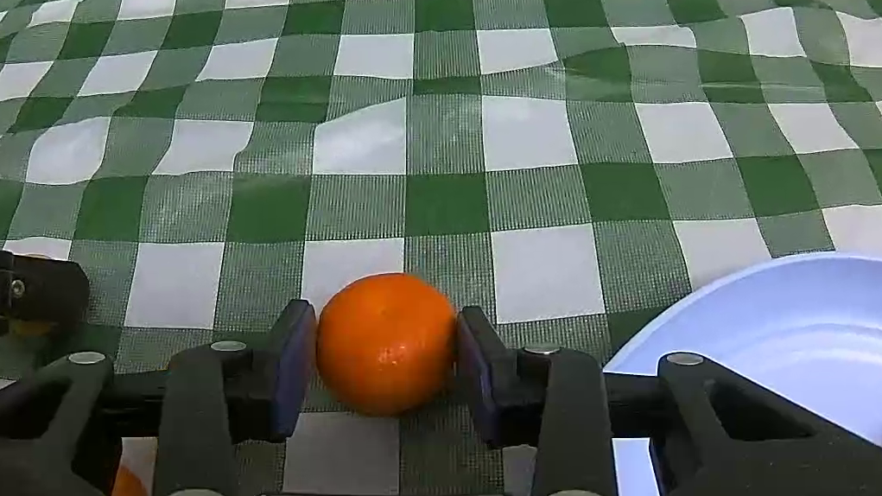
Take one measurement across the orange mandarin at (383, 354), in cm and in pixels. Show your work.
Physical span ≈ 3.3 cm
Opposite edges: (378, 416), (392, 273)
Span in pixels = √((392 − 378)² + (416 − 273)²) = 144 px
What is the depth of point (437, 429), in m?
0.167
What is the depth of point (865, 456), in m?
0.054
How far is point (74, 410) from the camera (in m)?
0.073
